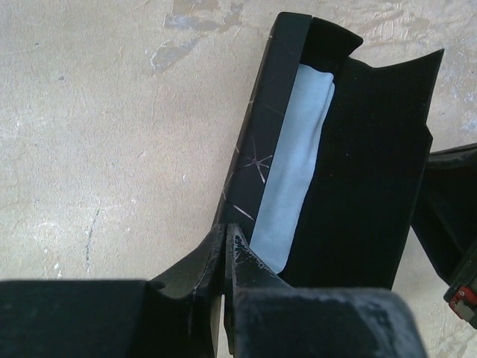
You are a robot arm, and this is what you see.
1. In which lateral direction, left or right, does the light blue cloth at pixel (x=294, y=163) sit relative to the gripper?
Right, as far as I can tell.
2. Looking down the gripper's axis, how far ahead of the tips is the light blue cloth? Roughly is fine.
Roughly 2in.
